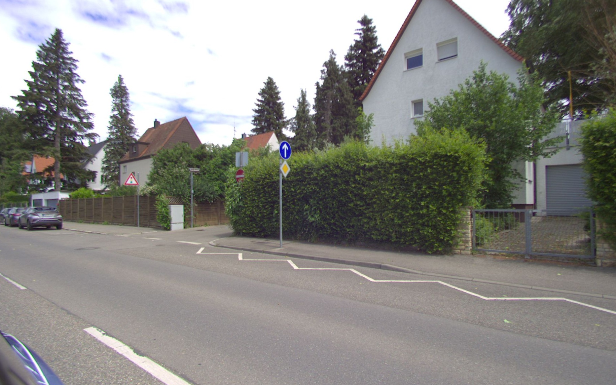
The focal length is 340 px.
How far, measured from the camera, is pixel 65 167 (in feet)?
154

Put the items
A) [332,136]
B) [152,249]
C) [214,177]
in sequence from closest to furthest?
1. [152,249]
2. [214,177]
3. [332,136]

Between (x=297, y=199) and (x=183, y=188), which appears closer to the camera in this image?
(x=297, y=199)

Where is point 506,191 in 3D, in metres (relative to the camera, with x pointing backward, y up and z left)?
(-12.18, 0.02, -7.08)

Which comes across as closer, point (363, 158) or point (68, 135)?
point (363, 158)

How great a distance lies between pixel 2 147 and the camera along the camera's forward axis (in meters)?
77.2

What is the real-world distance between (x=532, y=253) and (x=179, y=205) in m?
17.0

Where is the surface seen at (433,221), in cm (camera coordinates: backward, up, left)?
(-917, -78, -340)

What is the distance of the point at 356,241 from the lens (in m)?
10.7

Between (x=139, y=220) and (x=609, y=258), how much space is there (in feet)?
69.5

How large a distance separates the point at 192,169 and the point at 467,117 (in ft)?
51.5

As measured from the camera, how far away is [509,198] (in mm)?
13043

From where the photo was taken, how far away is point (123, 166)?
137 feet

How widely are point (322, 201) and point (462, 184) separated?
4398mm

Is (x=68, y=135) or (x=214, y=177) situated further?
(x=68, y=135)

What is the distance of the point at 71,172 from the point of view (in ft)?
158

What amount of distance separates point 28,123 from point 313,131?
139 ft

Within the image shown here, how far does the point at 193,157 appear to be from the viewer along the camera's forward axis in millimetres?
21481

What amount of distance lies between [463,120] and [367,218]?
5.70m

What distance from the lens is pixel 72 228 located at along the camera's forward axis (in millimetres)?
24275

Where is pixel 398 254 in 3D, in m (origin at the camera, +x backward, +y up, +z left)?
(-9.67, -1.73, -2.58)

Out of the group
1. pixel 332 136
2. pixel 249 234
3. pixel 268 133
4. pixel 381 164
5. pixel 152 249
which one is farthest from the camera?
pixel 268 133

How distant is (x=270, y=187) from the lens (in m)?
12.8
